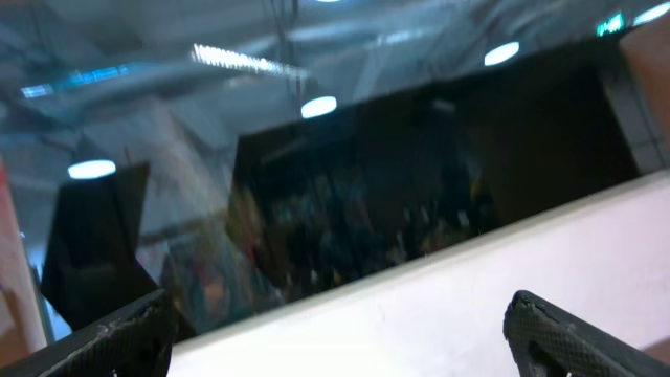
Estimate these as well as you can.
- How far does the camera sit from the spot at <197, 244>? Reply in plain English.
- The depth is 31.2 inches.
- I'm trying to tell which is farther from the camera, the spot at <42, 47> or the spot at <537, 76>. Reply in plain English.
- My answer is the spot at <537, 76>.
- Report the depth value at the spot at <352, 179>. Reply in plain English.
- Roughly 33.6 inches from the viewpoint.
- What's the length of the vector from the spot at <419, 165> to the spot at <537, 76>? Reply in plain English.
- Around 17.6 inches, point to point.
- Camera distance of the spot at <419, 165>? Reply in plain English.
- Roughly 34.6 inches.
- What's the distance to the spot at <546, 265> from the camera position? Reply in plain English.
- I'd estimate 32.8 inches.
